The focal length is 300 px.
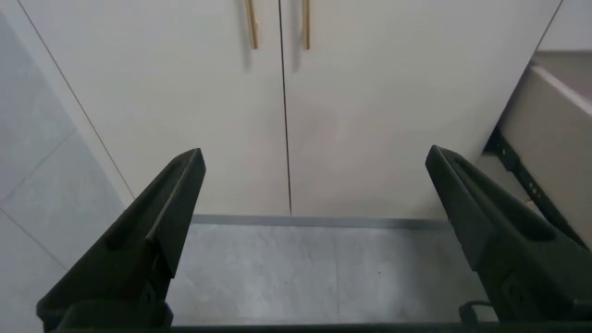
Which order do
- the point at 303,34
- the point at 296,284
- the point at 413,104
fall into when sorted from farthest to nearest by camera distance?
the point at 296,284, the point at 413,104, the point at 303,34

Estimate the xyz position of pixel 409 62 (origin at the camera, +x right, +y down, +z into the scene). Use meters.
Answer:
(0.195, -0.189, 0.502)

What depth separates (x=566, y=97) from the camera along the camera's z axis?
0.43 meters

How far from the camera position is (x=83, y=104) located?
1.910 feet

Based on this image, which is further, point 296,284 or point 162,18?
point 296,284

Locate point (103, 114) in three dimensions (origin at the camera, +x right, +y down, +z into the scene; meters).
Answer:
(-0.393, -0.120, 0.596)

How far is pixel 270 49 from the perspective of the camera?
49.7 centimetres

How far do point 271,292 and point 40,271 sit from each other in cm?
48.7

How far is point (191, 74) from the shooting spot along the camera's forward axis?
53.3 cm

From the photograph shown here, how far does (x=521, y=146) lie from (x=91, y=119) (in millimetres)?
843

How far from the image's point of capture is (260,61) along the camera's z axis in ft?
1.68

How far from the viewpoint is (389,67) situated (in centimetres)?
51.0

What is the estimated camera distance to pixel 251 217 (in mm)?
886

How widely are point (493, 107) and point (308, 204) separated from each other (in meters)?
0.45

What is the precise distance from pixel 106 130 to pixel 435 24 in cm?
66.0

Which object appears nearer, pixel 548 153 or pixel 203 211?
pixel 548 153

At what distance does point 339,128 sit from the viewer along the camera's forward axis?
1.970 feet
